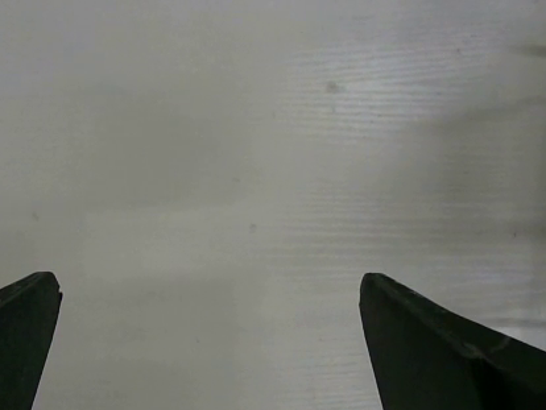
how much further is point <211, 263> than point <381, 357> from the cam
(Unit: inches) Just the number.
4.7
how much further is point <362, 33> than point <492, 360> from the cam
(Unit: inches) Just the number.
6.5
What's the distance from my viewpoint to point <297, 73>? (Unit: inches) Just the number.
9.7
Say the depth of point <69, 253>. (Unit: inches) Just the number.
9.5
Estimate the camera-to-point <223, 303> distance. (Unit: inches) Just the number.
9.9
